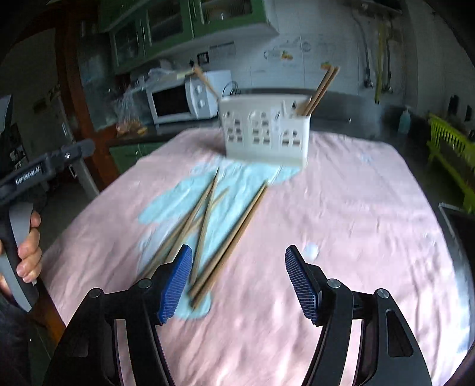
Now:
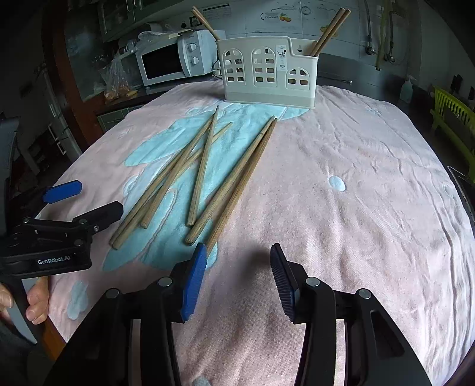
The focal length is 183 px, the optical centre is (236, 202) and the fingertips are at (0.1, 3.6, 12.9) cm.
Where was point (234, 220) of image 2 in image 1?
[224, 281]
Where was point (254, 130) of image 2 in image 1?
[248, 196]
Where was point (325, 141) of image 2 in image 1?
[308, 207]
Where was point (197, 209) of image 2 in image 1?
[198, 272]
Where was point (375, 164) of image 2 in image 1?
[353, 226]
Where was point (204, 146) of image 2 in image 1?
[205, 213]
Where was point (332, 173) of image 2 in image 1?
[308, 242]
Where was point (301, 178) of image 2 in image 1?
[280, 248]
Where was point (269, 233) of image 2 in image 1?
[248, 294]
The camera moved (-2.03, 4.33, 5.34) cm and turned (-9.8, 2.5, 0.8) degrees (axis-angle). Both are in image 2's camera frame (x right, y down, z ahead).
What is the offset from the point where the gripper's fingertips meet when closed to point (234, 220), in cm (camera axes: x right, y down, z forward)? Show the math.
Match in image 1: (224, 281)
Lens distortion: too large to triangulate
Estimated depth: about 15.6 cm
Right of the camera = (x - centre x) * depth / focal length = (234 - 236) * 15.6 / 183 = -0.2 cm
Down from the camera = (y - centre y) * depth / focal length = (220 - 202) * 15.6 / 183 = 1.5 cm
Offset = (right, down, depth) - fingertips = (-0.2, 1.5, 15.6) - (0.1, 3.6, 12.9) = (-0.3, -2.1, 2.7) cm
Between the fingers? no
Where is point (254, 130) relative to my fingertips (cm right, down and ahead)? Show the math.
Match in image 1: (248, 196)
Lens distortion: too large to triangulate
Estimated depth: about 25.1 cm
Right of the camera: about 2.6 cm
Down from the camera: about -10.5 cm
Offset = (right, down, depth) - fingertips = (2.6, -10.5, 25.1) - (0.1, 3.6, 12.9) = (2.5, -14.1, 12.2) cm
Between the fingers? no
